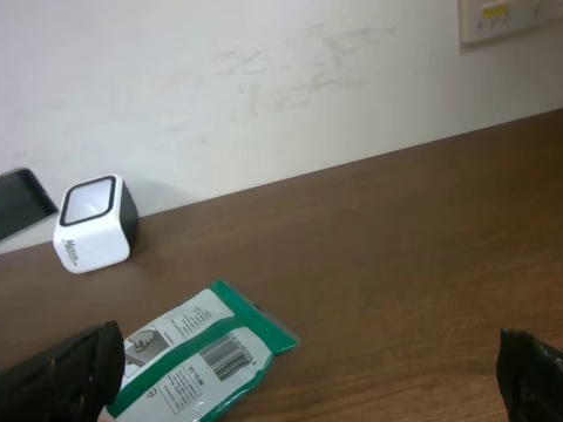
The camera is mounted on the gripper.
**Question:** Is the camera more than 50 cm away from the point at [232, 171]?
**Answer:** yes

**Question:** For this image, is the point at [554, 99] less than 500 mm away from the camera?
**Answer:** no

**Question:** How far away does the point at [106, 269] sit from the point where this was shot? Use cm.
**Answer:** 52.9 cm.

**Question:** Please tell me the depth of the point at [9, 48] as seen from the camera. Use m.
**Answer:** I'd estimate 0.527 m.

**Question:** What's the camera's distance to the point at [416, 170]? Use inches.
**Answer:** Roughly 21.6 in.

